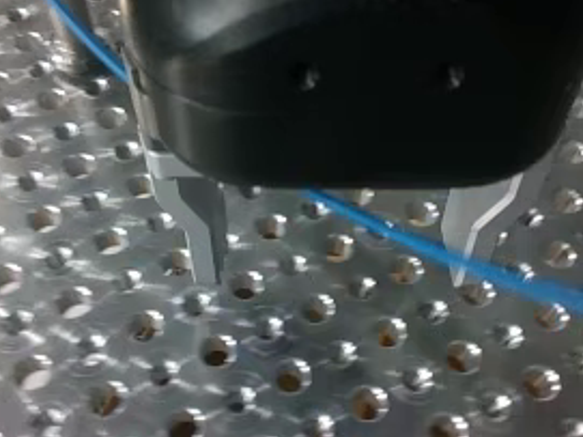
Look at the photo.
(1) How far from the camera would you say the point at column 166, row 272 is? Give it in cm.
Solution: 17.8 centimetres
(2) The perforated tabletop at column 153, row 388: more than 20 centimetres from the lens or not? Answer yes or no.
Solution: No
(3) Depth to the point at column 450, row 321, please. Give it in cm.
Solution: 17.4 centimetres
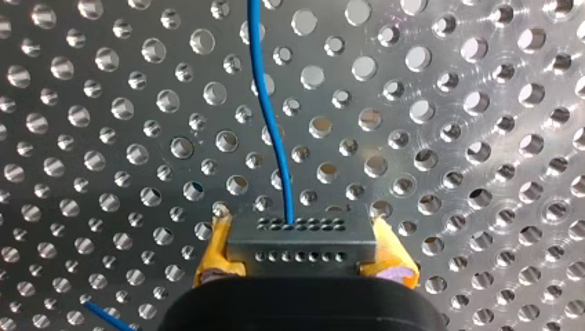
(4) How far from the camera would you say the point at column 284, row 65 is? Give it in cm.
Solution: 16.2 centimetres
(5) The perforated metal table at column 447, row 138: more than 35 centimetres from the lens or not? Answer yes or no.
Solution: No
(6) Depth to the grey rectangular connector at column 301, row 242, please. Give it in cm.
Solution: 11.0 centimetres
